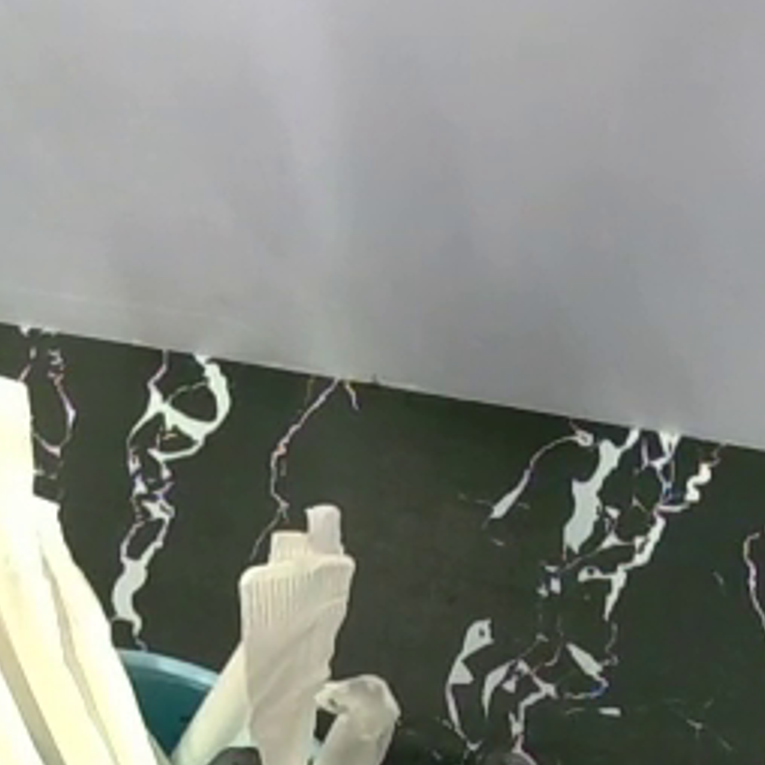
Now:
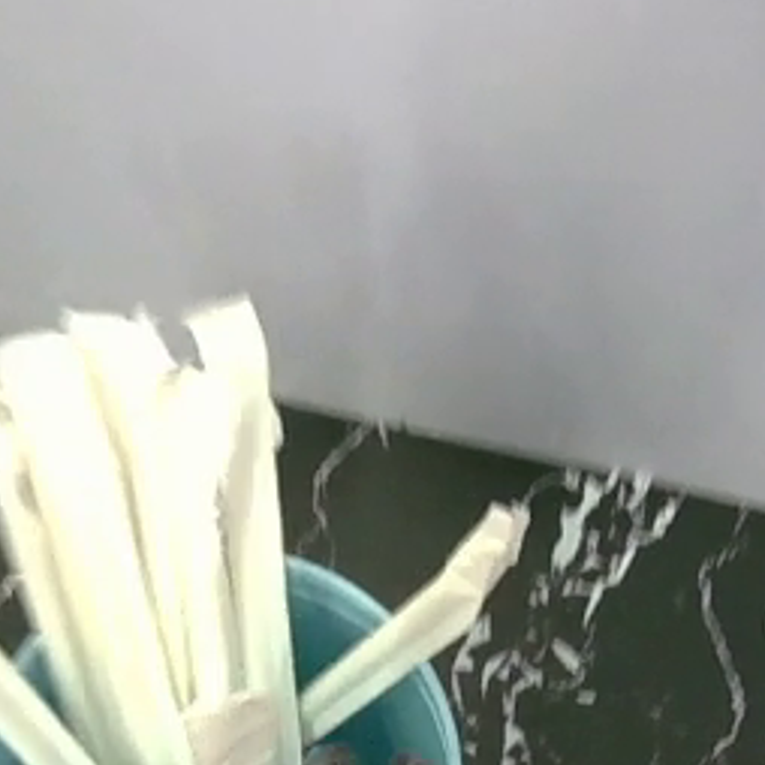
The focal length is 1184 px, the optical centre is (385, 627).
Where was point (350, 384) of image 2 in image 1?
[302, 340]
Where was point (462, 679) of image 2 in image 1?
[459, 694]
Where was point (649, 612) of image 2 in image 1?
[684, 599]
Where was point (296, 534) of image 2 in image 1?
[251, 525]
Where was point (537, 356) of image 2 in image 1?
[534, 298]
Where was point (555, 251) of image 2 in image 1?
[550, 168]
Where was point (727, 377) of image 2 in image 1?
out of view
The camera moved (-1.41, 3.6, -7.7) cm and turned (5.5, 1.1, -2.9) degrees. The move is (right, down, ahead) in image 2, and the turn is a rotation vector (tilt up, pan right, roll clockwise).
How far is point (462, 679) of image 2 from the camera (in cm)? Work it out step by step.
Match in image 1: (459, 694)
Lens distortion: small
Corrected for the turn = (459, 694) rotated by (-5.5, -1.1, 2.9) degrees = (430, 812)
Shift in y = 812 − 679 = 133 px
Pixels from centre = 812 − 627 = 185 px
Depth = (focal length × move down − pixels from centre × move ahead) / shift = (1184 × 3.6 − 185 × (-7.7)) / 133 = (4262.4 − (-1424.5)) / 133 = 5686.9 / 133 = 42.8 cm
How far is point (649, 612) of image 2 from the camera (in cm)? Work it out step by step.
Match in image 1: (684, 599)
Lens distortion: small
Corrected for the turn = (684, 599) rotated by (-5.5, -1.1, 2.9) degrees = (659, 727)
Shift in y = 727 − 612 = 115 px
Pixels from centre = 727 − 627 = 100 px
Depth = (focal length × move down − pixels from centre × move ahead) / shift = (1184 × 3.6 − 100 × (-7.7)) / 115 = (4262.4 − (-770)) / 115 = 5032.4 / 115 = 43.8 cm
